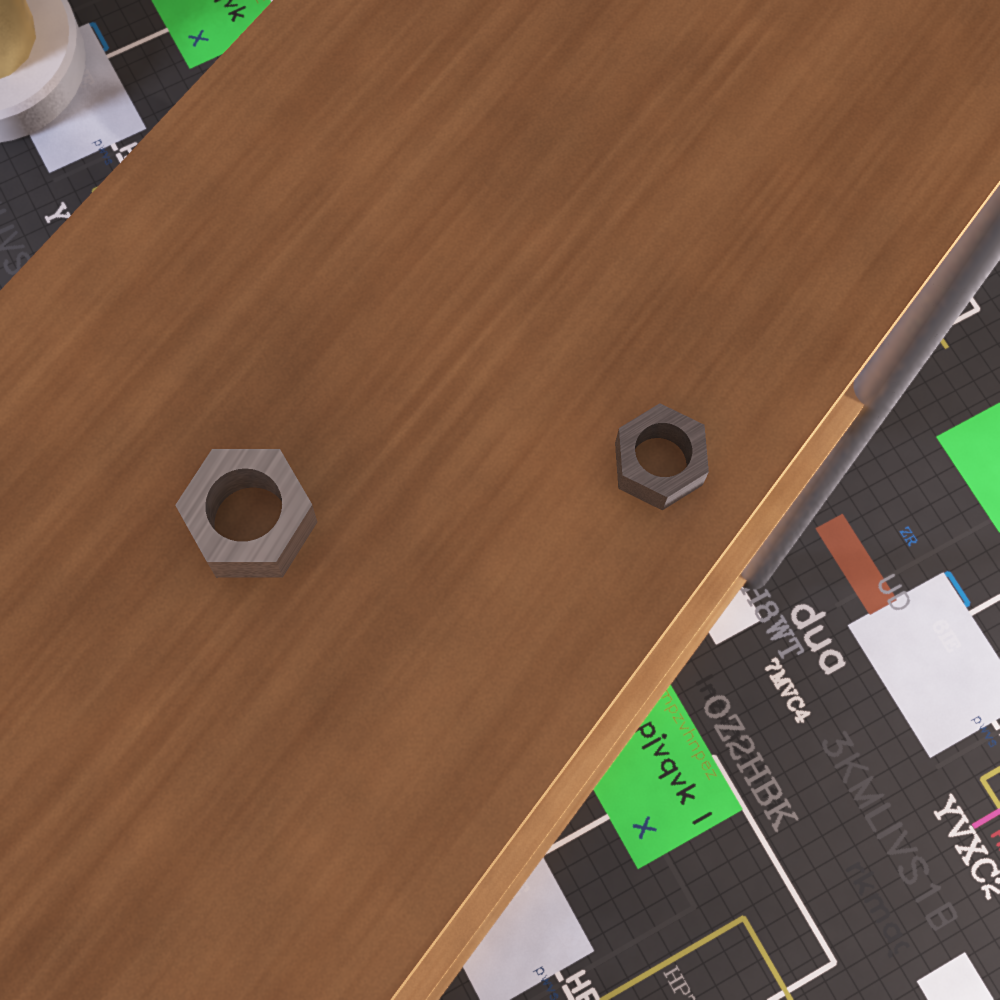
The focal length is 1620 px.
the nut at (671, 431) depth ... 366mm.
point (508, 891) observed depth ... 937mm.
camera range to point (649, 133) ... 395mm.
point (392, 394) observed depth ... 373mm.
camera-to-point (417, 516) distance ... 365mm.
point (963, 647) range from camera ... 1000mm.
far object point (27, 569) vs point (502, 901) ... Point (502, 901).
